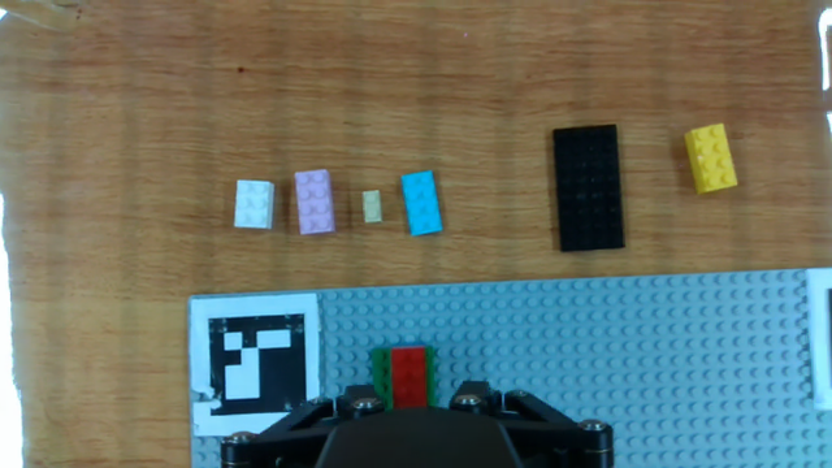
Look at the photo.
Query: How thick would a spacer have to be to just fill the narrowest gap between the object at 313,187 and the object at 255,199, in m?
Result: 0.012
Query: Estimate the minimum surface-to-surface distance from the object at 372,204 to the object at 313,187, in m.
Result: 0.015
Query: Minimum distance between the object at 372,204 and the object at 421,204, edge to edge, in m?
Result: 0.012
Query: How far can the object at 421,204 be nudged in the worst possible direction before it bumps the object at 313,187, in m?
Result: 0.036
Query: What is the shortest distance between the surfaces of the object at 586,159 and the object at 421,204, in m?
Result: 0.060
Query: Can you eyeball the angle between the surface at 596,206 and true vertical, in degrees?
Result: 87
